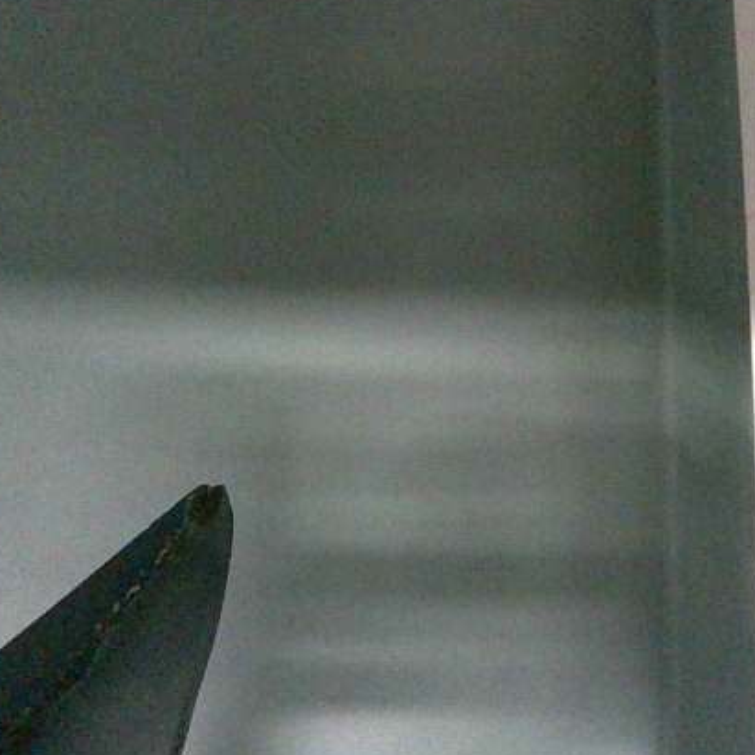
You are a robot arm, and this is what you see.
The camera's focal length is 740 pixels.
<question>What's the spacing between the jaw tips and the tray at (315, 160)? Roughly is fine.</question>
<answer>8 cm away.</answer>
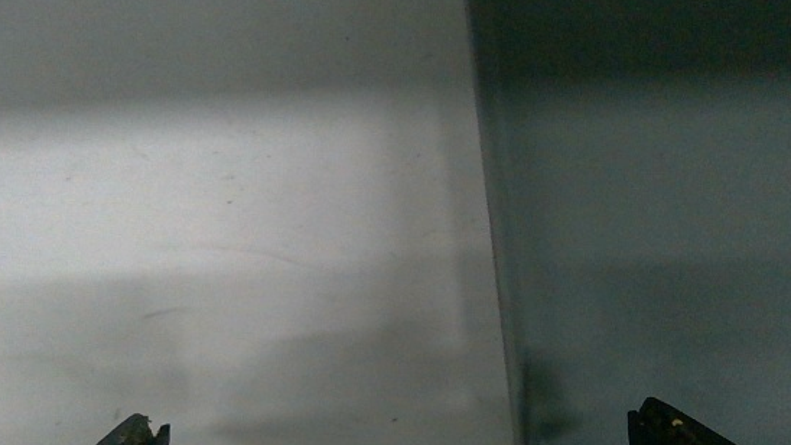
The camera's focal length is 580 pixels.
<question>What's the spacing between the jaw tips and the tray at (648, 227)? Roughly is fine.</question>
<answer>7 cm away.</answer>
